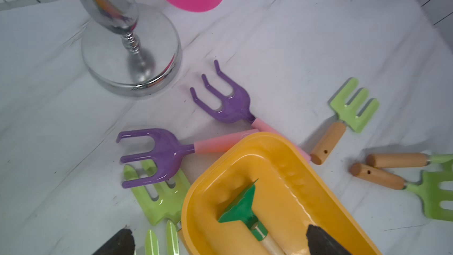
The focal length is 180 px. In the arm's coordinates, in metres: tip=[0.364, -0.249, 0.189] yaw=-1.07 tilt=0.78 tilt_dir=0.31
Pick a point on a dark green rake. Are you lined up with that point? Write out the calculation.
Dark green rake: at (239, 210)
Where the gripper would land if lowered vertically: (194, 208)
Error right in the picture: about 0.062 m
Error up in the picture: about -0.004 m
Picture right, in the arm's axes = (cos(yaw), sin(yaw)) = (cos(-1.07), sin(-1.07)) = (0.480, -0.877)
Picture up, in the arm's axes = (-sin(yaw), cos(yaw)) = (0.877, 0.480)
Move = error right * picture right + error up * picture up = 0.062 * (0.480, -0.877) + (-0.004) * (0.877, 0.480) = (0.026, -0.056) m
Target = tip + move = (0.364, -0.249) + (0.026, -0.056) = (0.390, -0.305) m
Length of the move = sqrt(0.026^2 + (-0.056)^2) = 0.062 m
Lined up (within 0.02 m)? 0.062 >= 0.02, so no
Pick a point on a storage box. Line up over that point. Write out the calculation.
Storage box: at (297, 183)
Where the gripper would land if lowered vertically: (194, 208)
Error right in the picture: about 0.141 m
Error up in the picture: about 0.029 m
Picture right, in the arm's axes = (cos(yaw), sin(yaw)) = (cos(-1.07), sin(-1.07)) = (0.480, -0.877)
Picture up, in the arm's axes = (-sin(yaw), cos(yaw)) = (0.877, 0.480)
Move = error right * picture right + error up * picture up = 0.141 * (0.480, -0.877) + 0.029 * (0.877, 0.480) = (0.093, -0.110) m
Target = tip + move = (0.364, -0.249) + (0.093, -0.110) = (0.457, -0.359) m
Length of the move = sqrt(0.093^2 + (-0.110)^2) = 0.144 m
Already lined up (within 0.02 m)? 0.144 >= 0.02, so no
